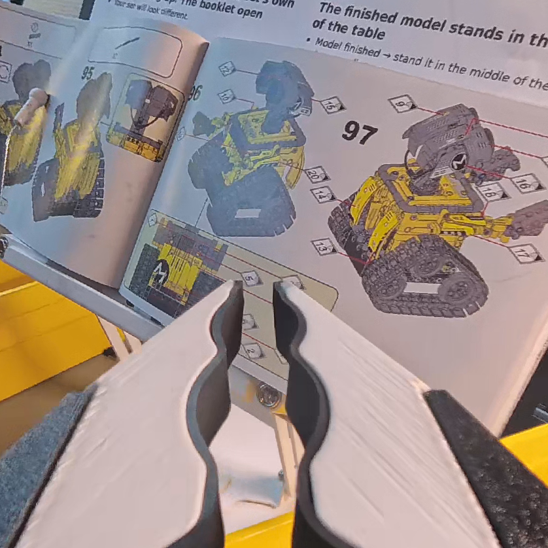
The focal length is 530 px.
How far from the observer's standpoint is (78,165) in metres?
0.276

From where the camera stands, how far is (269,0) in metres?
0.252

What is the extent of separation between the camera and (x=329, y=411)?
0.089m

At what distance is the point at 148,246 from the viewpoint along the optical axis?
0.818 feet

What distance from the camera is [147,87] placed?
0.861 feet

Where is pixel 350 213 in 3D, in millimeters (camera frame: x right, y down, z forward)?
(28, -21, 203)

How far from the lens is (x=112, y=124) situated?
0.880 ft

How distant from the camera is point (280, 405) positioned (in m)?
0.202

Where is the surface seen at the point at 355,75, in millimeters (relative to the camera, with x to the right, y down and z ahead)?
(30, -73, 213)

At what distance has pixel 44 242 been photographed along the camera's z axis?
0.915 feet

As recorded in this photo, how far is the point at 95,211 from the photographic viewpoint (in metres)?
0.265
